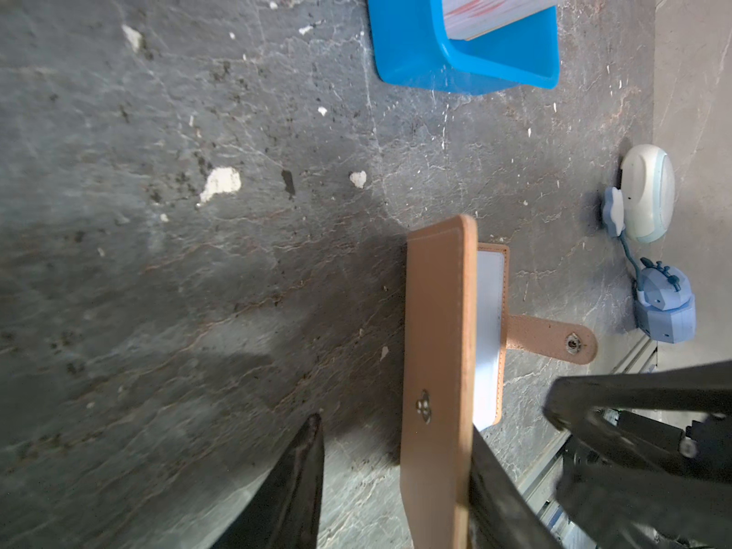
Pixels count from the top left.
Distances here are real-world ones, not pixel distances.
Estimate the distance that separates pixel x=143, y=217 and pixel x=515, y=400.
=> 23.0 cm
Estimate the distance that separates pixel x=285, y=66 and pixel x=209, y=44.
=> 2.3 cm
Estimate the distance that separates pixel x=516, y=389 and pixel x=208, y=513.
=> 19.2 cm
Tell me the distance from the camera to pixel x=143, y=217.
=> 8.6 cm
